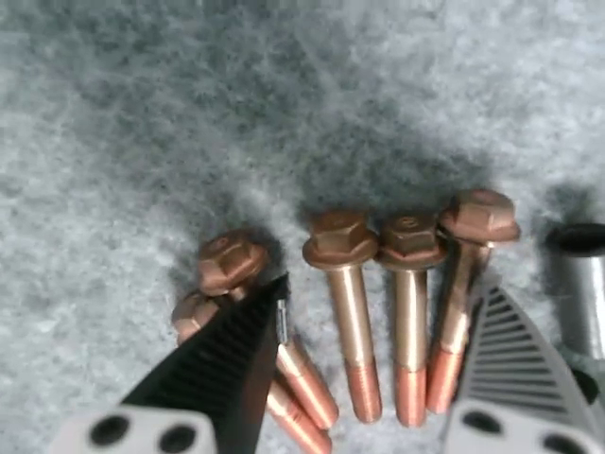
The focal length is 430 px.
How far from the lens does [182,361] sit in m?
0.095

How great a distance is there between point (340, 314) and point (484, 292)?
3.8cm

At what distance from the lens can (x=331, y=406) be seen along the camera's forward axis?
139 millimetres

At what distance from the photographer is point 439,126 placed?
4.39 inches

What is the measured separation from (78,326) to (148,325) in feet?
0.071

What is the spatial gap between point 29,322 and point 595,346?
16.7 centimetres

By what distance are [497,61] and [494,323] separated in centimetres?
6.3

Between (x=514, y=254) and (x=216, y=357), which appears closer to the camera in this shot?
(x=216, y=357)

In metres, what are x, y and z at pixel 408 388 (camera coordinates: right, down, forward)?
(0.033, 0.050, 0.132)

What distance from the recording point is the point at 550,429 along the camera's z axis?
6.9 centimetres

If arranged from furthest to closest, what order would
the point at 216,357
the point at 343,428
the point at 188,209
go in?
the point at 343,428 → the point at 188,209 → the point at 216,357

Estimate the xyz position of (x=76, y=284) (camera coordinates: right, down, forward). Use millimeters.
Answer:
(-67, 17, 128)

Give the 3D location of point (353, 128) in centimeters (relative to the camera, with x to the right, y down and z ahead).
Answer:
(1.4, -2.6, 11.2)

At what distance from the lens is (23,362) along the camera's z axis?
138 millimetres

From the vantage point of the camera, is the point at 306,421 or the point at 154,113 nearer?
the point at 154,113

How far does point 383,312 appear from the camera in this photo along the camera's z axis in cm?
13.2

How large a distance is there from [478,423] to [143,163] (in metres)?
0.098

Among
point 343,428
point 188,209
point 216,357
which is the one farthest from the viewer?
point 343,428

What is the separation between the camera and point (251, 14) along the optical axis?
0.102m

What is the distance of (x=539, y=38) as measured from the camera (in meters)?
0.104

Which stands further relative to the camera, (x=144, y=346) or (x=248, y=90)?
(x=144, y=346)

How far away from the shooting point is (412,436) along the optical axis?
0.492 ft
